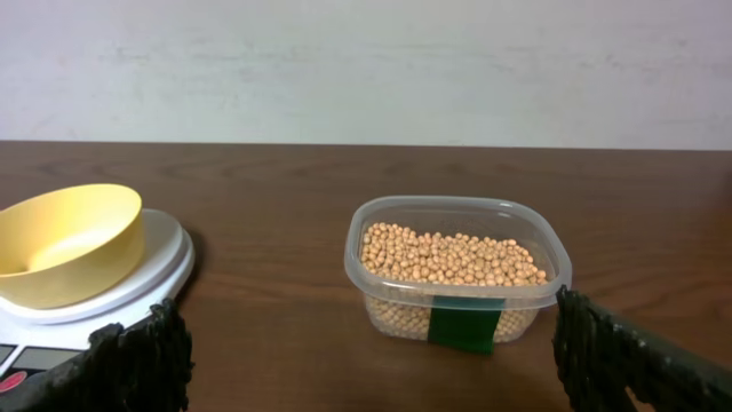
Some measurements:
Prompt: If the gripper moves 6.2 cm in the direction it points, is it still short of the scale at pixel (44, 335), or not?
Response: yes

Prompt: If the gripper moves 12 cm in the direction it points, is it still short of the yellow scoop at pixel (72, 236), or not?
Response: yes

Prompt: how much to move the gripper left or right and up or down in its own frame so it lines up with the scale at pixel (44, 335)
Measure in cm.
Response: left: 23.5 / down: 13.0

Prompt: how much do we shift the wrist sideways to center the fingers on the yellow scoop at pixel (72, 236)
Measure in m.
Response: left: 0.256

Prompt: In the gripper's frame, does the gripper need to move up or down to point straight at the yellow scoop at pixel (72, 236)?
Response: down

